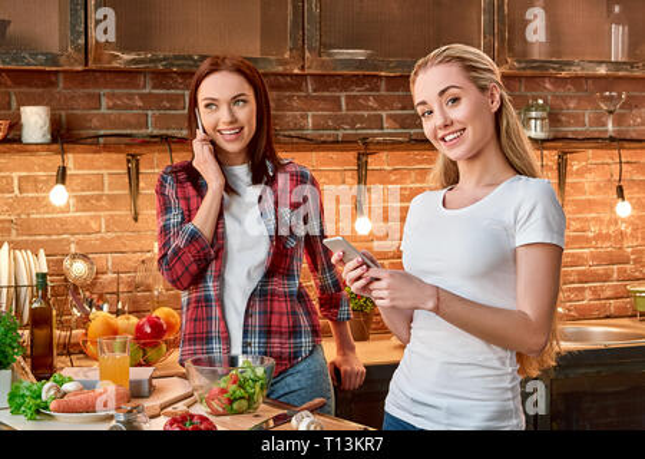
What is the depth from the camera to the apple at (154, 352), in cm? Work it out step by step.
Edges: (143, 353), (166, 353)
Physical size across the line of sight ~ 6.3 cm
Apparent size = 166 - 143 = 23 px
Focal length ~ 840 px
Depth = focal length * physical size / apparent size = 840 * 6.3 / 23 = 230.1 cm
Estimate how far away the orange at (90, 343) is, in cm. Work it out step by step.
Edges: (86, 331), (87, 357)
Physical size across the line of sight ~ 7.4 cm
Apparent size = sqrt((87 - 86)**2 + (357 - 331)**2) = 26 px
Depth = focal length * physical size / apparent size = 840 * 7.4 / 26 = 239.1 cm
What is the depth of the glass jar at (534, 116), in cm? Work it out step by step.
Edges: (537, 97), (539, 140)
Physical size across the line of sight ~ 16.3 cm
Apparent size = sqrt((539 - 537)**2 + (140 - 97)**2) = 43 px
Depth = focal length * physical size / apparent size = 840 * 16.3 / 43 = 318.4 cm
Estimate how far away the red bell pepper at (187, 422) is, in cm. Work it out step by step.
Edges: (163, 426), (216, 426)
Physical size across the line of sight ~ 9.9 cm
Apparent size = 216 - 163 = 53 px
Depth = focal length * physical size / apparent size = 840 * 9.9 / 53 = 156.9 cm
